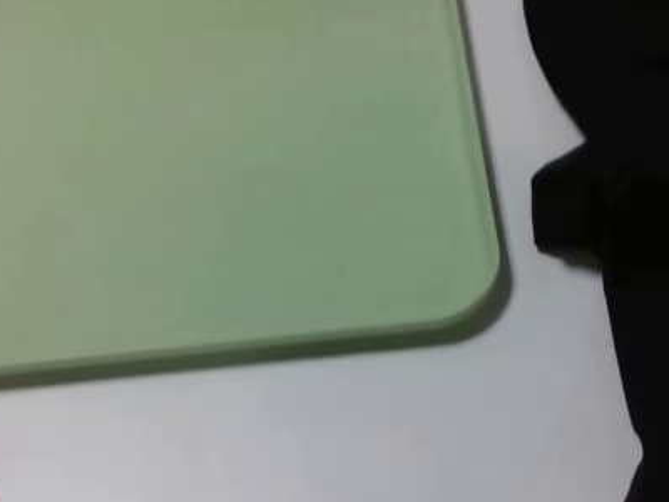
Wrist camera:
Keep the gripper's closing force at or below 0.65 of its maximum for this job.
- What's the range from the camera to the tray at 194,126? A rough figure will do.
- 51 cm.
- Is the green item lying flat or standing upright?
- Lying flat
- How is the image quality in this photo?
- The image is soft and slightly blurry, with little detail in the dark areas.
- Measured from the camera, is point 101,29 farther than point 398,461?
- Yes.
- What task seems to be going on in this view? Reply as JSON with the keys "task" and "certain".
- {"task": "unclear; the camera is close above a flat item on a surface", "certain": false}
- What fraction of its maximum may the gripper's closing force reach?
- The closing force may reach up to 0.65 of its maximum.
